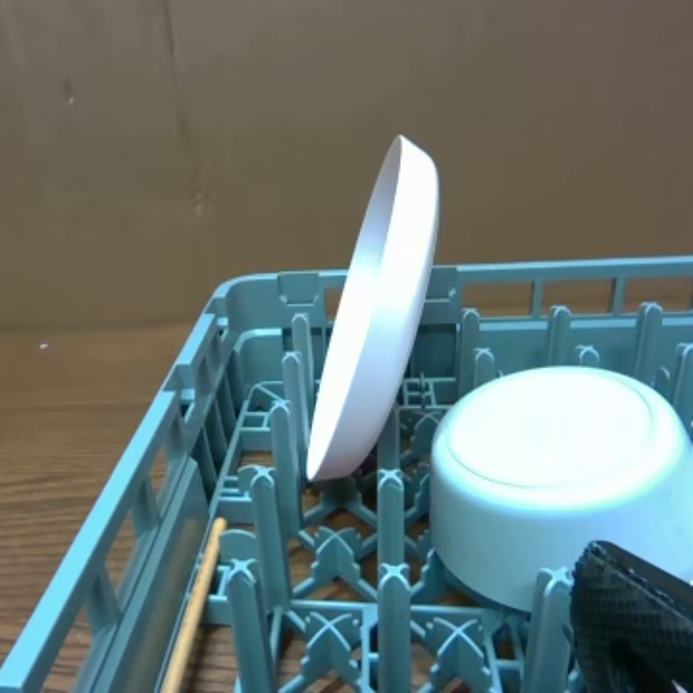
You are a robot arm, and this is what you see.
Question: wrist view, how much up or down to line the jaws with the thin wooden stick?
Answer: down: 16.1 centimeters

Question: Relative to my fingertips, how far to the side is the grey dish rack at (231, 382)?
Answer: left: 3.0 centimeters

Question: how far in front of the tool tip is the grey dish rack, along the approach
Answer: 31.5 centimeters

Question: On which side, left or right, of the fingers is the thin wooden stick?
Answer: left

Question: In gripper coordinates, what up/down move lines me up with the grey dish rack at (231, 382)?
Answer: down: 13.5 centimeters

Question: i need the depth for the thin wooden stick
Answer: 30.3 centimeters

